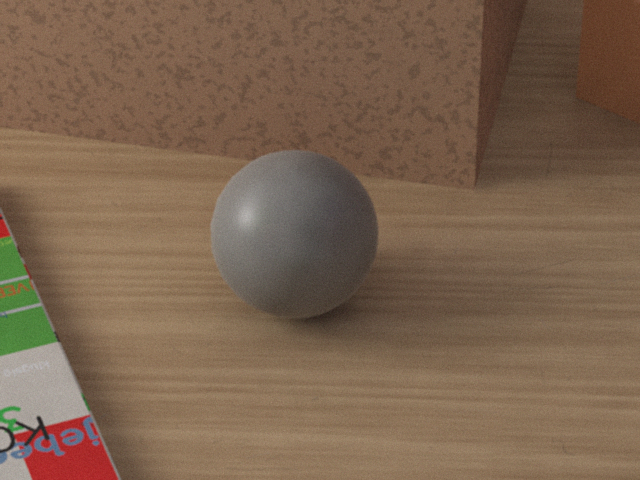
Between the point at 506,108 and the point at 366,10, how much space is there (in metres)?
0.100

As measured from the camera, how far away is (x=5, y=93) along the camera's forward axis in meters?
0.852

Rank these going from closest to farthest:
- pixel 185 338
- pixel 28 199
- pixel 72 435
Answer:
pixel 72 435
pixel 185 338
pixel 28 199

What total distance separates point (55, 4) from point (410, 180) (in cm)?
14.4

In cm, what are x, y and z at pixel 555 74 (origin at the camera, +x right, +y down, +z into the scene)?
(9.2, -6.5, 88.8)

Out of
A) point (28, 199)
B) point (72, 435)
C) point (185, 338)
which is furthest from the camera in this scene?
point (28, 199)

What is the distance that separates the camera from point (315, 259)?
0.741 meters

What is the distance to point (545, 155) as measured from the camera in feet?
2.782

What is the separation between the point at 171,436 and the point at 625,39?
240mm

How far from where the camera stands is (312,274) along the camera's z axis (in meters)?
0.743

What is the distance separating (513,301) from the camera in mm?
783

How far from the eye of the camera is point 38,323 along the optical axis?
0.760 m

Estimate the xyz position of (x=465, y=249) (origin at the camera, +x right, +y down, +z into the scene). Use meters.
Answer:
(0.052, 0.003, 0.805)

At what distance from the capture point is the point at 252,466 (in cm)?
72.2

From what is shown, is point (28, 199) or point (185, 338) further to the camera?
point (28, 199)

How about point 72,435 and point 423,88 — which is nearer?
point 72,435

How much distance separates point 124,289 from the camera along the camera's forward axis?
0.789 meters

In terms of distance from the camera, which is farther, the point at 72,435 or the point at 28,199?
the point at 28,199

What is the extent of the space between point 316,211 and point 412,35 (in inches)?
3.51

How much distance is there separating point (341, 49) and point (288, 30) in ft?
0.065

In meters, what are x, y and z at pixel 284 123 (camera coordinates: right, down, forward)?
(-0.013, -0.043, 0.832)

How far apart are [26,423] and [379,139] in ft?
0.596

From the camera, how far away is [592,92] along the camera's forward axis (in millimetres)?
869
